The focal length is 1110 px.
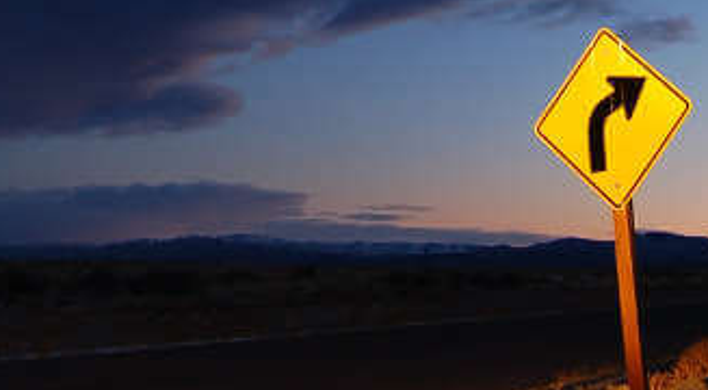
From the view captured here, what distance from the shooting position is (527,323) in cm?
2944

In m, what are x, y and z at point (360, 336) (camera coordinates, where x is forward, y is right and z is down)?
(24.76, 0.15, 3.17)

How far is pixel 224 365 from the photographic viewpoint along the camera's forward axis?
18.7 meters

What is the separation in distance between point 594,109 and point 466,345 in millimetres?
15101

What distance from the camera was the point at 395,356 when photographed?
66.0ft

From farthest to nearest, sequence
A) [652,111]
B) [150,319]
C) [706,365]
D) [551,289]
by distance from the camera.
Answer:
[551,289], [150,319], [706,365], [652,111]

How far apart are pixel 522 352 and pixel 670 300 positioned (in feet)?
78.4

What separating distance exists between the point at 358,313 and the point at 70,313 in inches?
336

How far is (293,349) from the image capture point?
70.8ft

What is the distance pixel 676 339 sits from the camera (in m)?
23.8

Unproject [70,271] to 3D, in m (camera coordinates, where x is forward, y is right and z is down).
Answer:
(62.65, -15.83, 4.30)

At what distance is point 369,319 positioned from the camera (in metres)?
31.4

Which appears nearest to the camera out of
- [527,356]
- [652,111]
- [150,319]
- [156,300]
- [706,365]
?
[652,111]

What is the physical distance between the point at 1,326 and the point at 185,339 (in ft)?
18.3

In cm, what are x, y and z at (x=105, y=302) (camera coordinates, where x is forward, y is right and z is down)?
(3961, -880, 379)

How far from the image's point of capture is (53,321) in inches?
1148

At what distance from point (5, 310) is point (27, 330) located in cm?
844

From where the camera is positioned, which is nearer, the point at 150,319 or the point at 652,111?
the point at 652,111

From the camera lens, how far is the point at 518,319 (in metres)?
31.3

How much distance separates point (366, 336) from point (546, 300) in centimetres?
2120

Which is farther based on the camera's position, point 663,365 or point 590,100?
point 663,365

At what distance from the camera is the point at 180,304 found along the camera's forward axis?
3833 cm

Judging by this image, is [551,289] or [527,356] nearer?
[527,356]
